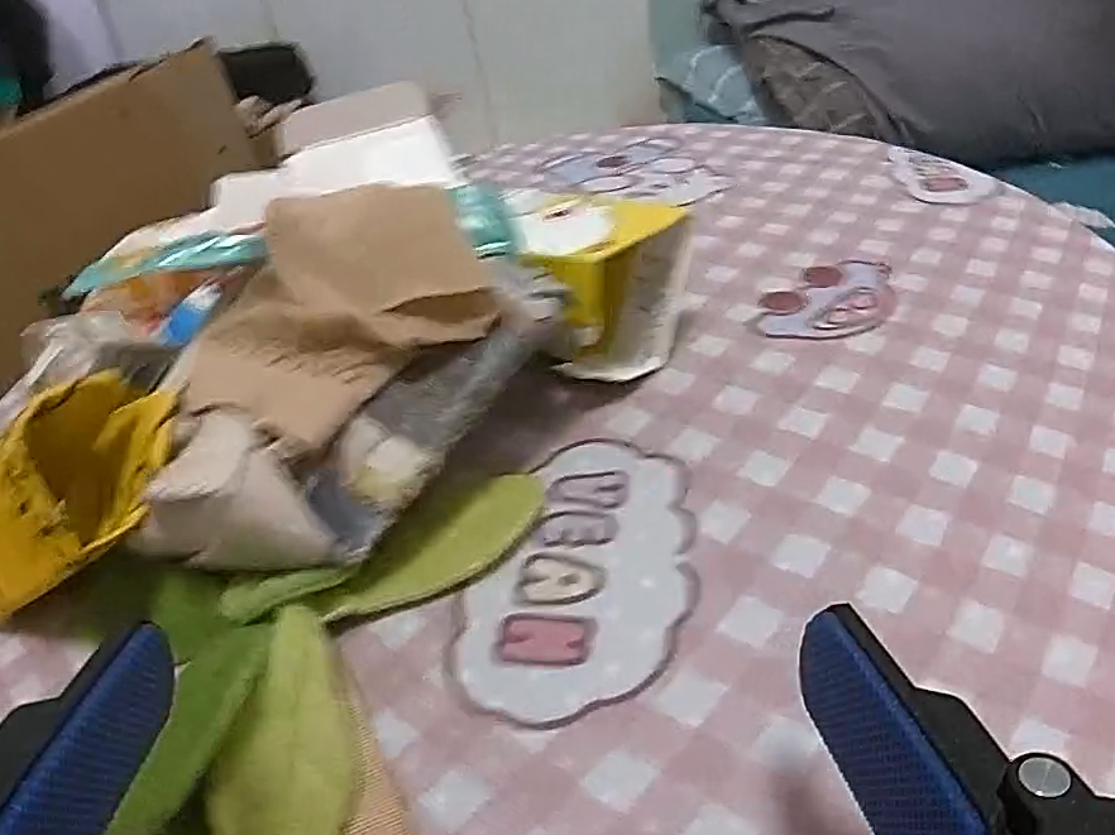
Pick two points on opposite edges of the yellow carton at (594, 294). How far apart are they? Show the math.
Real span ≈ 6.5 cm
Edge pixels: (587, 380), (602, 196)
Span in the image = √((602 - 587)² + (380 - 196)²) = 185 px
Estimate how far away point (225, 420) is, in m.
0.208
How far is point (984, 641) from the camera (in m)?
0.140
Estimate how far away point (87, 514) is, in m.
0.204
